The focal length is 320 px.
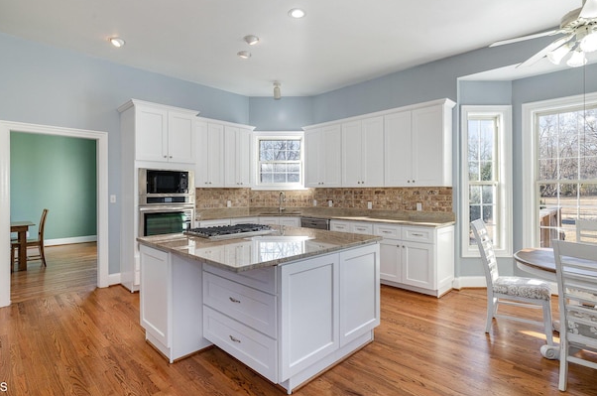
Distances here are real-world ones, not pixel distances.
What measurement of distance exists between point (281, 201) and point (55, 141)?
18.4 ft

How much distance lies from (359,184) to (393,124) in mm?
989

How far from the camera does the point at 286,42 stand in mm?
3684

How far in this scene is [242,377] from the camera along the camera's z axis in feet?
7.15

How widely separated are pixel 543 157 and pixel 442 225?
1577 mm

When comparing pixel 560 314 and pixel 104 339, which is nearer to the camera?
pixel 560 314

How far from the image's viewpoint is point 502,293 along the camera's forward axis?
108 inches

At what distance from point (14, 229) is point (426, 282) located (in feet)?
19.8

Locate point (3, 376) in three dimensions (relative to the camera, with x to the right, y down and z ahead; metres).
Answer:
(-2.03, 1.23, 2.16)

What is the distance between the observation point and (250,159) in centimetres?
562

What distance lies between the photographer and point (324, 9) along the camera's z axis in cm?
300

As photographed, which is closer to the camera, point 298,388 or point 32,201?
point 298,388

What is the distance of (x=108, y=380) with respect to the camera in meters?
2.13

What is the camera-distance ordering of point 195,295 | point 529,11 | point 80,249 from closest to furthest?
point 195,295 → point 529,11 → point 80,249

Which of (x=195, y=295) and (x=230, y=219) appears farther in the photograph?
(x=230, y=219)

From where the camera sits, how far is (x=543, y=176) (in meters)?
4.02

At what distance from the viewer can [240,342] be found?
215 centimetres

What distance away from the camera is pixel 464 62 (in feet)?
13.2

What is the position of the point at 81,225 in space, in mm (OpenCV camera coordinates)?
(-5273, 672, 7629)

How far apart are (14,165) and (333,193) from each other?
6.74 meters

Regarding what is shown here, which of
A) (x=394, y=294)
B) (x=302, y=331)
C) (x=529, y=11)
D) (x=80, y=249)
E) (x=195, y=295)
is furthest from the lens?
(x=80, y=249)

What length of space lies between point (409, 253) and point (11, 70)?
5117mm

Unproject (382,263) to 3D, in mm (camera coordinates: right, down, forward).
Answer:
(1111, 868, 4248)
